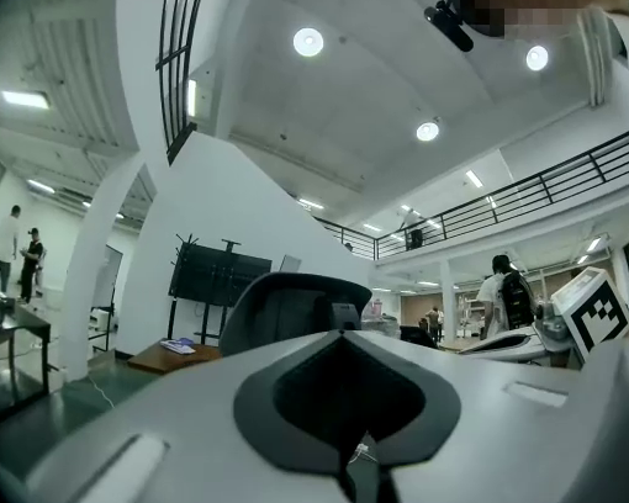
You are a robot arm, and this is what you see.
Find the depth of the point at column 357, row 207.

7.49 m

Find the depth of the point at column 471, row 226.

3.43 m

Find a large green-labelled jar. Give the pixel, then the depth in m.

large green-labelled jar not found

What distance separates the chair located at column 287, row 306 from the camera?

0.33 m

